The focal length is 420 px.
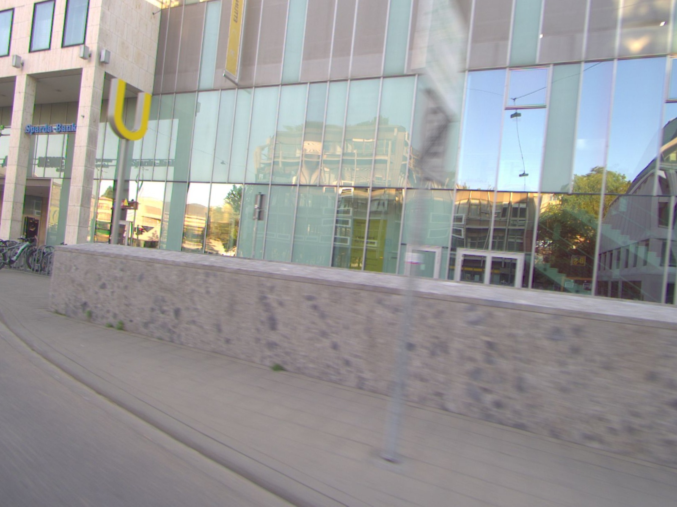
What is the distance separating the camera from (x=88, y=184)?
66.1 ft

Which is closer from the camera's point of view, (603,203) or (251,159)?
(603,203)

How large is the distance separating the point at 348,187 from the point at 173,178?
9957 millimetres

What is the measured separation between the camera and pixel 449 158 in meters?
3.38

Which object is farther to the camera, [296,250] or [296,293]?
[296,250]

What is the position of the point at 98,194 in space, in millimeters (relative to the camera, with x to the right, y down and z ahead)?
(-13687, -3254, 24363)

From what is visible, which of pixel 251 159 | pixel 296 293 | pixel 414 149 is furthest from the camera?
pixel 251 159

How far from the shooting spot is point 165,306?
6122mm

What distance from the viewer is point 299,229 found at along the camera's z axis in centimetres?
1890

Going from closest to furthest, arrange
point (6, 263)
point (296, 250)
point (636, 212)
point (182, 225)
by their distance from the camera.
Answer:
point (6, 263), point (296, 250), point (182, 225), point (636, 212)

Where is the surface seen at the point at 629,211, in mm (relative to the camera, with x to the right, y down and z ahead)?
(31532, -4319, 44503)

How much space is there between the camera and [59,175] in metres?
25.8

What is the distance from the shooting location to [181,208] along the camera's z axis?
71.5 feet

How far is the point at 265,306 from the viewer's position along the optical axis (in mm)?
5432

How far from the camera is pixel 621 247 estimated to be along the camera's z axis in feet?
146

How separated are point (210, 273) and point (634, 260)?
4714 centimetres

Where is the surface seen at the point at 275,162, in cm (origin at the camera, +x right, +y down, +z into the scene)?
(-292, -408, 1959)

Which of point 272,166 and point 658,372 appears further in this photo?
point 272,166

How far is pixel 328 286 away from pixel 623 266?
163 ft

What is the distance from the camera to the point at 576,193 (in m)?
14.5

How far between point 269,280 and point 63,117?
27.1 metres

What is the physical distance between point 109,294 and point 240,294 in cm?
246

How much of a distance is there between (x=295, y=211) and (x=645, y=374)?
1620 cm
